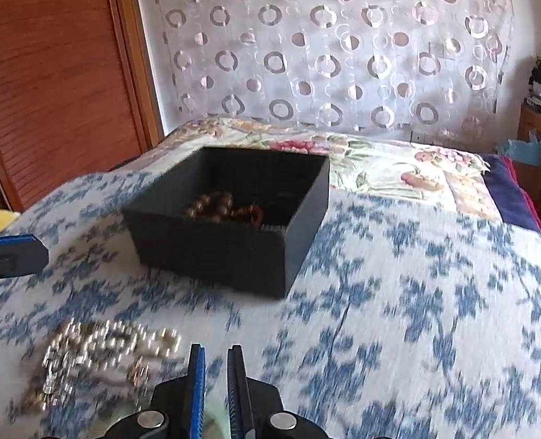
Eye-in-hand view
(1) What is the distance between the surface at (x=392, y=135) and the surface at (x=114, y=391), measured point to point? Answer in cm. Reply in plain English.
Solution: Measured point to point, the surface at (x=392, y=135) and the surface at (x=114, y=391) are 212.3cm apart.
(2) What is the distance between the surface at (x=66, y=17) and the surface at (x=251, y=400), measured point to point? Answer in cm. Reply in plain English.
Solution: Measured point to point, the surface at (x=66, y=17) and the surface at (x=251, y=400) are 128.1cm apart.
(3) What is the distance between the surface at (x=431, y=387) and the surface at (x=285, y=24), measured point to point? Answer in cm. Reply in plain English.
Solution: Measured point to point, the surface at (x=431, y=387) and the surface at (x=285, y=24) are 208.1cm apart.
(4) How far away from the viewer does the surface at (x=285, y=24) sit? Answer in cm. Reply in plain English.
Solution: The camera is separated from the surface at (x=285, y=24) by 178.1cm.
